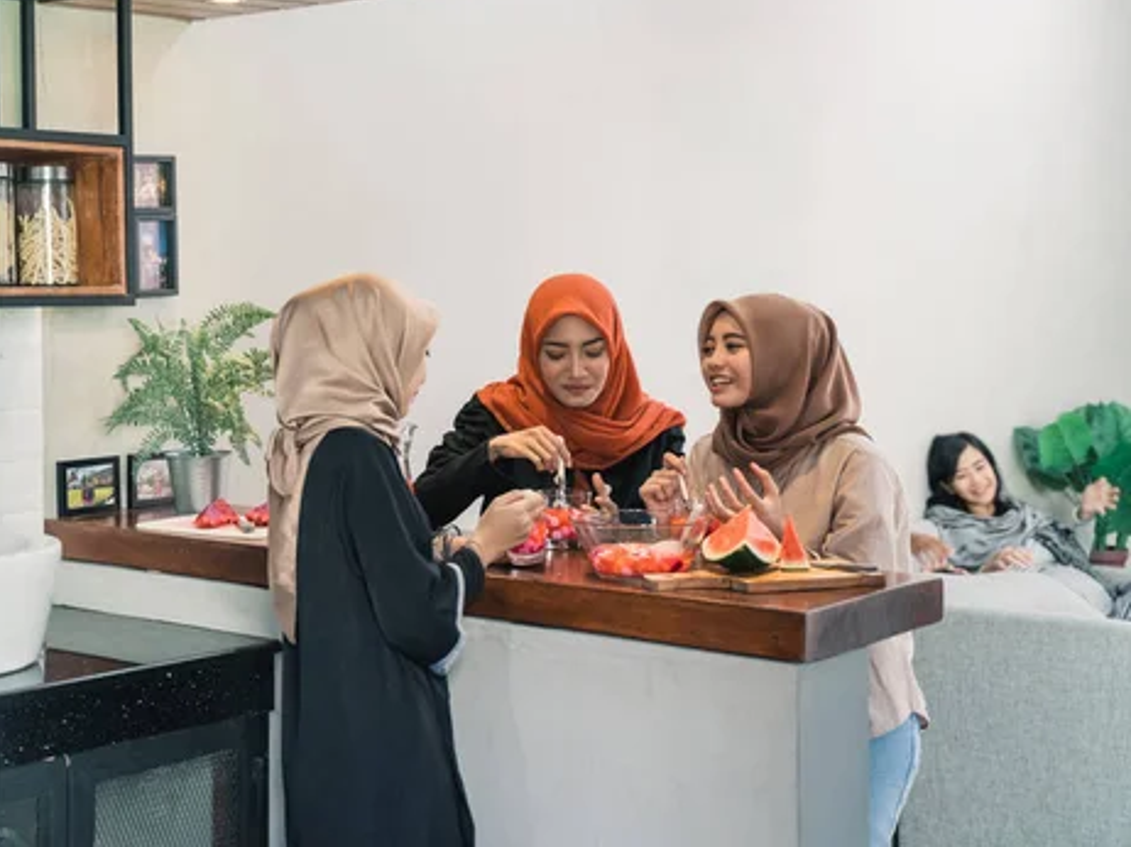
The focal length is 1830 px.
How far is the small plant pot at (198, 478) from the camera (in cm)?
395.1
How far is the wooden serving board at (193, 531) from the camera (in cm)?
357.4
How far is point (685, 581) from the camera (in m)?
2.758
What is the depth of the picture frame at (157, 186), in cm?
434.2
